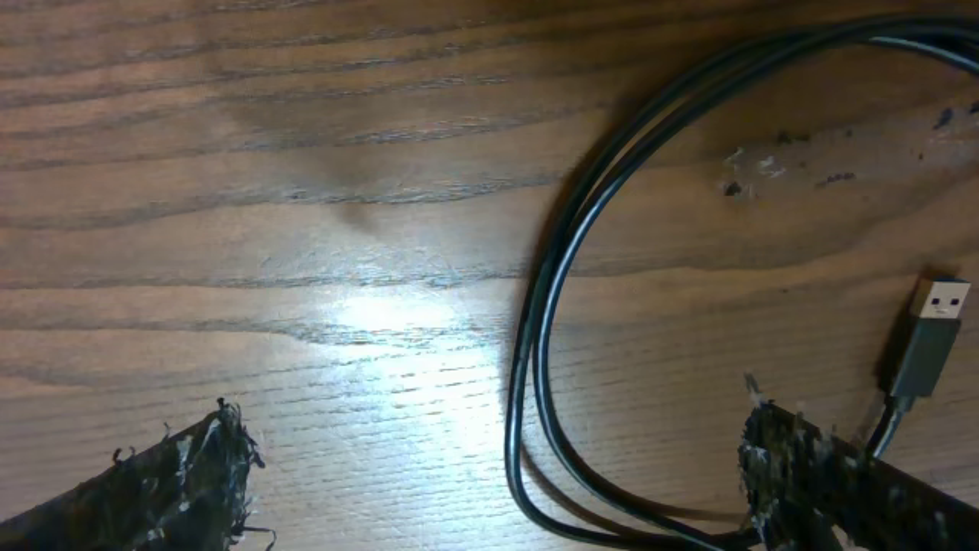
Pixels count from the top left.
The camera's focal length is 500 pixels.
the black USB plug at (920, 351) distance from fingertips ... 148mm
